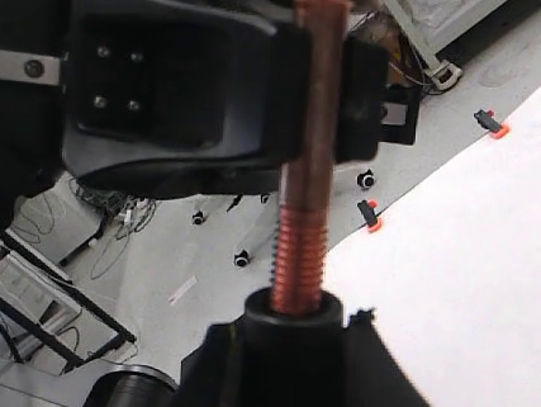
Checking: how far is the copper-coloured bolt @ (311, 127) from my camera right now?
I'd say 10 cm.
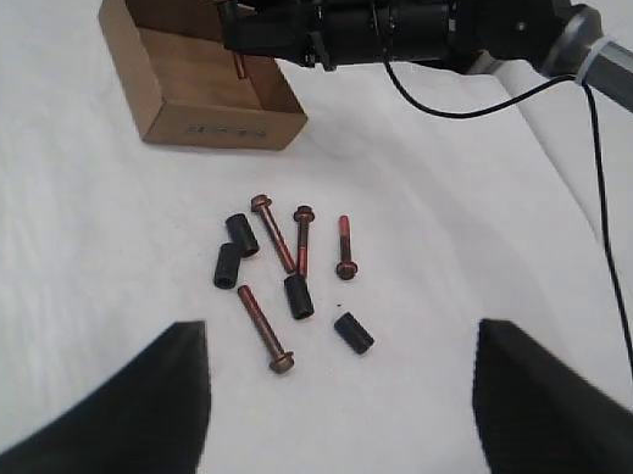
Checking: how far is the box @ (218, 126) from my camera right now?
I'd say 53 cm.
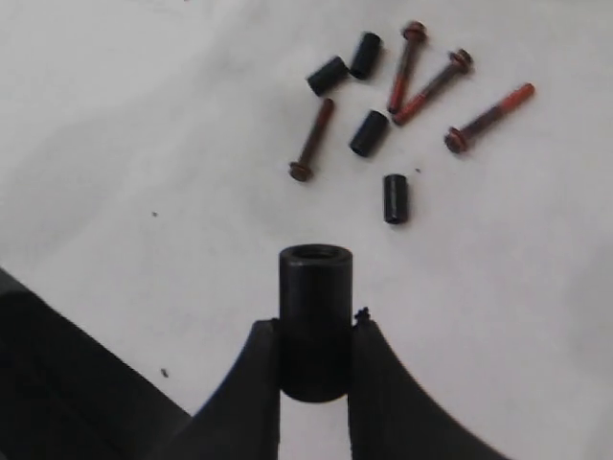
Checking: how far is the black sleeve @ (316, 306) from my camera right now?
I'd say 11 cm.
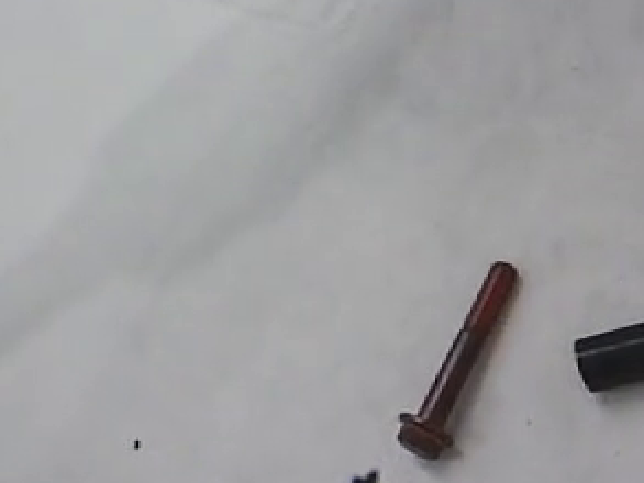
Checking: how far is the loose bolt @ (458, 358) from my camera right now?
I'd say 38 cm.
